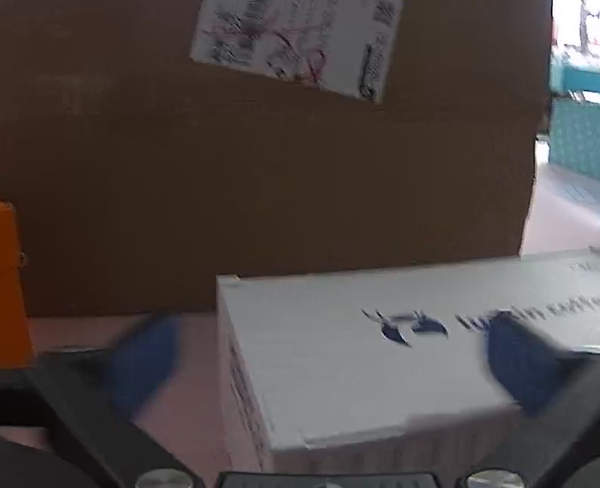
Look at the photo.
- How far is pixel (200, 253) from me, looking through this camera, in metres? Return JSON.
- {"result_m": 0.388}
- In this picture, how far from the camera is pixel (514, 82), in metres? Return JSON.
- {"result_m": 0.397}
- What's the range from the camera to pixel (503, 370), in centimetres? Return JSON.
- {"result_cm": 13.5}
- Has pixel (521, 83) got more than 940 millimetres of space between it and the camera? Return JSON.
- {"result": false}
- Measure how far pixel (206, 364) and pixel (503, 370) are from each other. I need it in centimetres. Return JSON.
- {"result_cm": 23.9}
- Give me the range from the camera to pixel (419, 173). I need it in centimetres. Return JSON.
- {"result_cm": 40.4}
